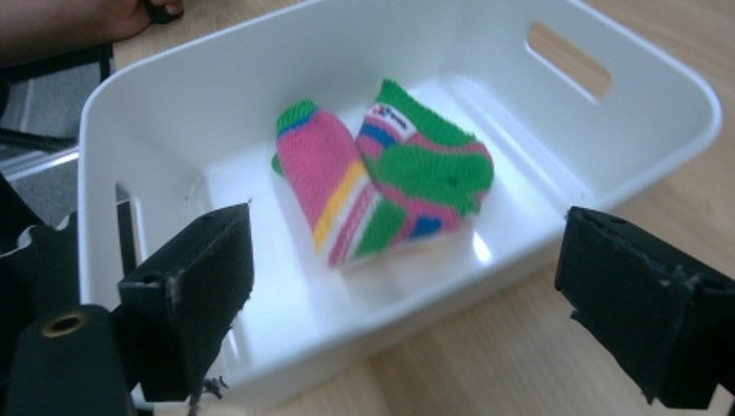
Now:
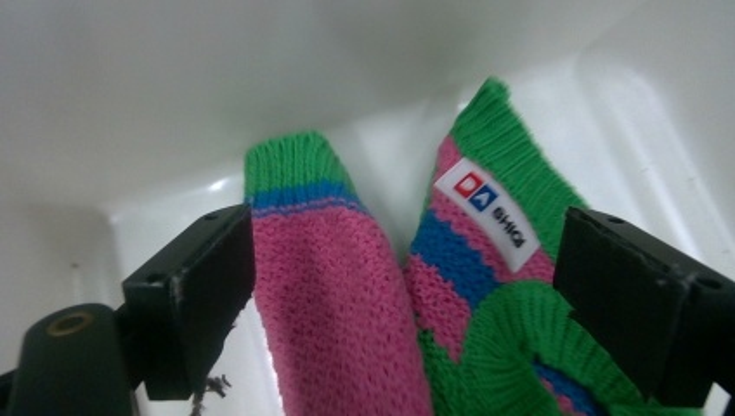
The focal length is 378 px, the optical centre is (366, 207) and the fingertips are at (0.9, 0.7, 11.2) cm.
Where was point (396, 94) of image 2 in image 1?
[348, 89]
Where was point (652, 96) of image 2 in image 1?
[477, 85]
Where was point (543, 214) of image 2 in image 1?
[416, 118]
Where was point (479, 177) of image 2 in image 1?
[384, 104]
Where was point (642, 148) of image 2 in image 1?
[479, 107]
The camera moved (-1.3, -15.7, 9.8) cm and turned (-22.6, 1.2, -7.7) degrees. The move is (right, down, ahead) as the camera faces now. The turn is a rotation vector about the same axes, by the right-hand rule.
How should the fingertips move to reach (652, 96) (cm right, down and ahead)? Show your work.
Same point in image 1: (477, 85)
Lens distortion: small
Without the rotation = (477, 85) rotated by (22.6, -1.2, 7.7) degrees = (524, -92)
Shift in y = -92 - 96 = -188 px
Pixels from centre = -92 - 207 = -299 px
Depth = (focal length × move down - pixels from centre × move ahead) / shift = (378 × (-15.7) - (-299) × 9.8) / (-188) = (-5934.6 - (-2930.2)) / (-188) = -3004.4 / (-188) = 16.0 cm
Right of the camera = (x - centre x) × depth / focal length = (652 - 366) × 16.0 / 378 = 12.1 cm
Down from the camera = (y - centre y) × depth / focal length = (96 - 207) × 16.0 / 378 = -4.7 cm
From the fingertips = (right, down, depth) - fingertips = (12.1, -4.7, 16.0) - (0.9, 0.7, 11.2) = (11.2, -5.4, 4.8) cm
Between the fingers? no
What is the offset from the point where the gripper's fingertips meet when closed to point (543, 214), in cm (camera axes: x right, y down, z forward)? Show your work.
Same point in image 1: (416, 118)
Lens distortion: small
Without the rotation = (416, 118) rotated by (22.6, -1.2, 7.7) degrees = (442, -56)
Shift in y = -56 - 214 = -270 px
Pixels from centre = -56 - 207 = -263 px
Depth = (focal length × move down - pixels from centre × move ahead) / shift = (378 × (-15.7) - (-263) × 9.8) / (-270) = (-5934.6 - (-2577.4)) / (-270) = -3357.2 / (-270) = 12.4 cm
Right of the camera = (x - centre x) × depth / focal length = (543 - 366) × 12.4 / 378 = 5.8 cm
Down from the camera = (y - centre y) × depth / focal length = (214 - 207) × 12.4 / 378 = 0.2 cm
From the fingertips = (right, down, depth) - fingertips = (5.8, 0.2, 12.4) - (0.9, 0.7, 11.2) = (4.9, -0.5, 1.2) cm
Between the fingers? maybe
